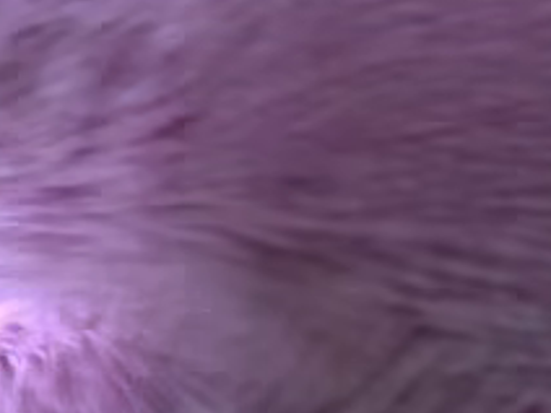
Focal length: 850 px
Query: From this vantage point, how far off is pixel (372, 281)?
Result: 8.1 centimetres
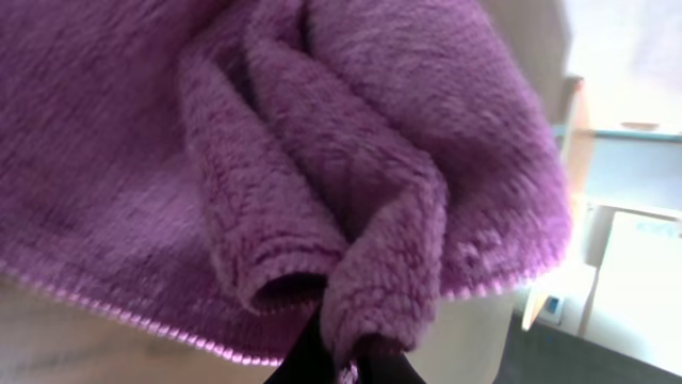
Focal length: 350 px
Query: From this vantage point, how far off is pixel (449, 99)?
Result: 11.3 centimetres
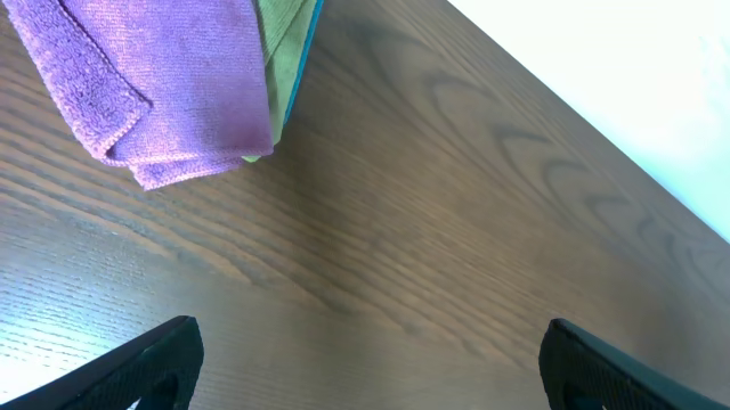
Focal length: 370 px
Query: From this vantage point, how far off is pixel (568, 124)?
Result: 50.5 centimetres
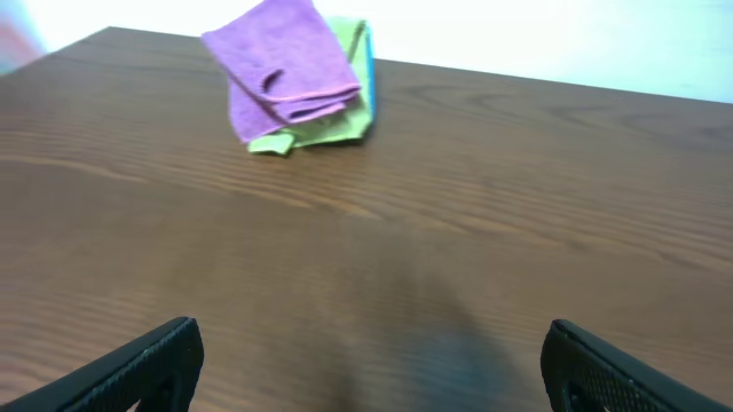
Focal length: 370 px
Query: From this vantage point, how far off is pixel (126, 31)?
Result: 61.9 centimetres
